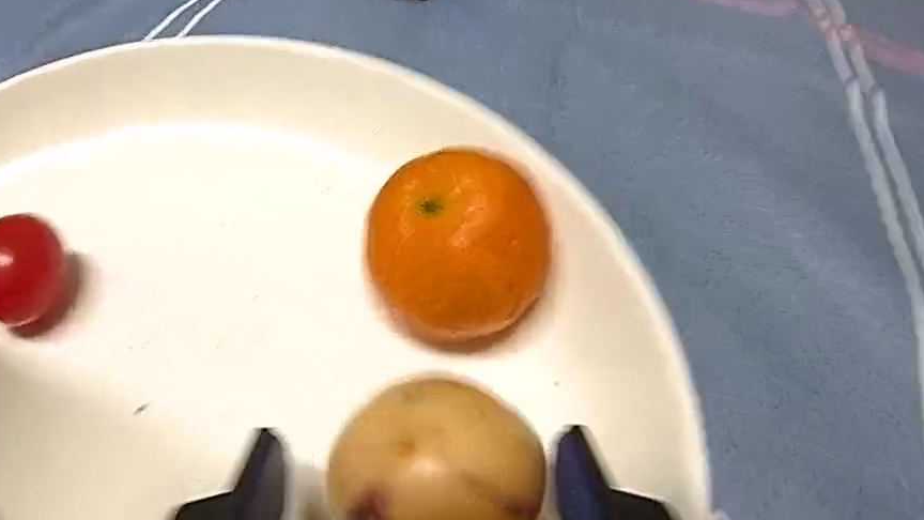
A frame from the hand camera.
Going by the picture alone, is the pale speckled fruit seen at (434, 478) up or down from the orange-yellow fruit seen at (459, 232)? One word.
Options: up | down
down

Suppose the fingers open to 7 centimeters. Is the orange-yellow fruit seen at (459, 232) narrow enough to slip between them?
Options: No | Yes
Yes

